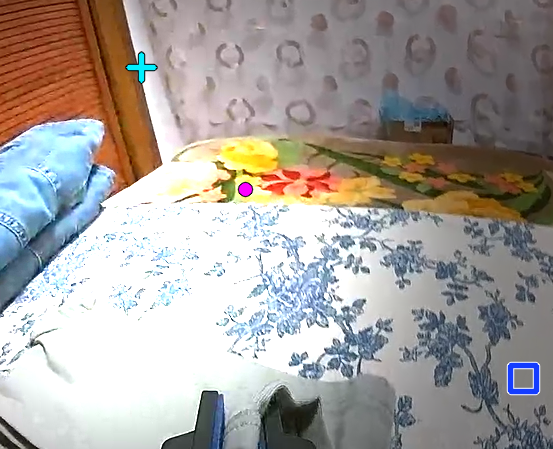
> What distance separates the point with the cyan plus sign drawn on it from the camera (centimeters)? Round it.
203 cm
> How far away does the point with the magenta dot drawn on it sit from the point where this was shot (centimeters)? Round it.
109 cm
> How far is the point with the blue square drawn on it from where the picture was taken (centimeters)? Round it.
19 cm
